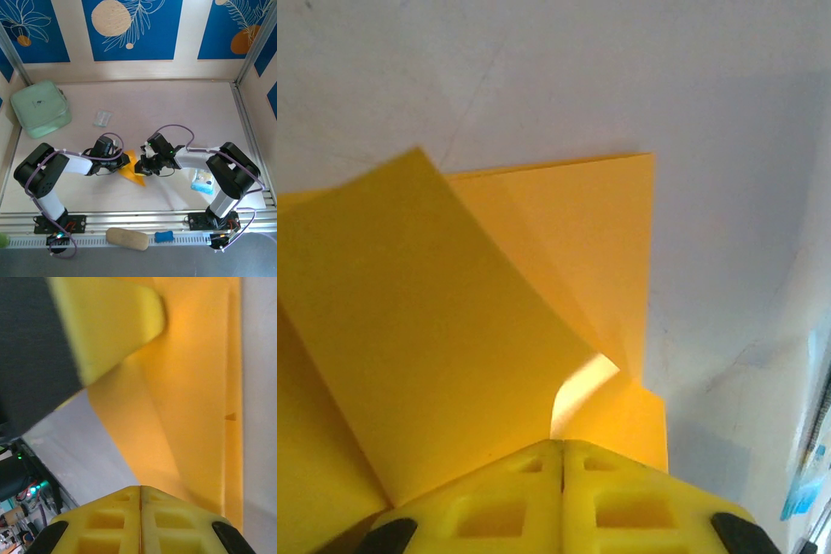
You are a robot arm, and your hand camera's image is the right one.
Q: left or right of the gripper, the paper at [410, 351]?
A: left
